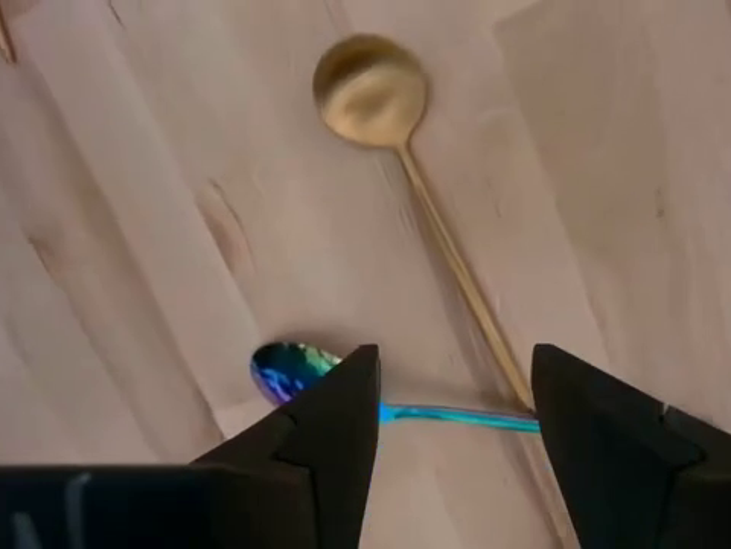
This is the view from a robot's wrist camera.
> How much should the claw move across and up or down to aim at the rainbow spoon at (x=291, y=371)? [millimetres] Reply in plain English.
I'd say 64 millimeters to the left and 55 millimeters down.
> After a 200 millimeters push forward along its pointing axis, is the end effector still shy of the rainbow spoon at (x=291, y=371)? Yes or no?
No
> L/R offset to the gold spoon at (x=372, y=89) from the tips? [millimetres] Reply in plain English.
For the gold spoon at (x=372, y=89): 26 millimeters to the left.
> How far in front of the tool tip does the gold spoon at (x=372, y=89) sit along the gripper's axis, ignoring sideways offset? [millimetres] Reply in plain English.
85 millimeters ahead.
